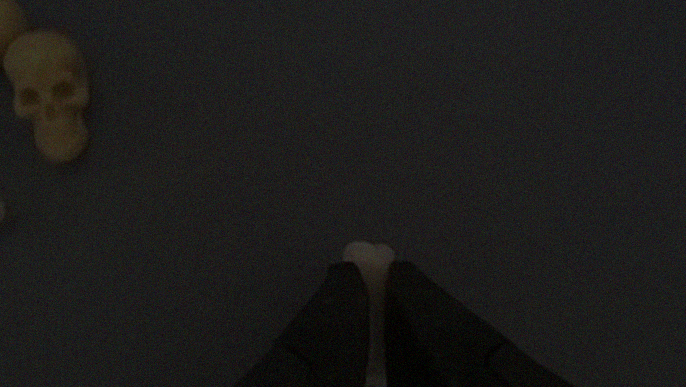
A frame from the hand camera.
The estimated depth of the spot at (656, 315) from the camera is 13 centimetres.
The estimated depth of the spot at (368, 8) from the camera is 14 centimetres.
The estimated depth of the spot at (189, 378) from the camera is 11 centimetres.
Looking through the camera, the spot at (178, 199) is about 12 centimetres away.
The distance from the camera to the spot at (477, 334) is 8 centimetres.
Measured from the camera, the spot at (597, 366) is 12 centimetres away.
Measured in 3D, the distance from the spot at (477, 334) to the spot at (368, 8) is 9 centimetres.
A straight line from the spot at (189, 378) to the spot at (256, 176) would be 4 centimetres long.
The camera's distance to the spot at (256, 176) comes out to 12 centimetres.
